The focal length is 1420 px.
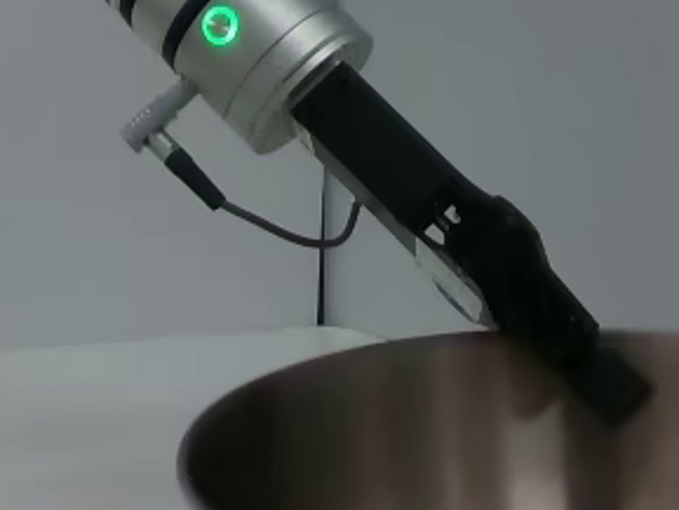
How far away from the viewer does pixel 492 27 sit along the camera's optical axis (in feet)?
2.863

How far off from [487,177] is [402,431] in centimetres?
44.2

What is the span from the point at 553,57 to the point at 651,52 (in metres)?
0.074

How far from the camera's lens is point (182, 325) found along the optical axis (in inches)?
38.15

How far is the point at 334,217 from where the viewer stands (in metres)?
1.014

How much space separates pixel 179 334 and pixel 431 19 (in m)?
0.271

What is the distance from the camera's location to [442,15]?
90.9 cm

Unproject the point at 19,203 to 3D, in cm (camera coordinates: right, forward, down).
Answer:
(-20.4, 89.4, -3.3)

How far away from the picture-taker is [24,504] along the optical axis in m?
0.612

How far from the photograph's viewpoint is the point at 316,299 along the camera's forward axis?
102.2 centimetres

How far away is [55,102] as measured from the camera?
2.939 feet

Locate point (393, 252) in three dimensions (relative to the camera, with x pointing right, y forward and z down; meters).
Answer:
(0.036, 0.968, -0.002)

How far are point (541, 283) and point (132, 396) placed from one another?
395 millimetres

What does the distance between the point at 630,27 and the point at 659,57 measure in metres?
0.027

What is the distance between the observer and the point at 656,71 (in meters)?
0.771

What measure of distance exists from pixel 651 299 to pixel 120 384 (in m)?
0.305

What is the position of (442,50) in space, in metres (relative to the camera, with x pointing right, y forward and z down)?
(0.066, 0.911, -0.131)

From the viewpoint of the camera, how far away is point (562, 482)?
46.7cm

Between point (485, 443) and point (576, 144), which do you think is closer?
point (485, 443)

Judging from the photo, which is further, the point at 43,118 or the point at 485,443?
the point at 43,118
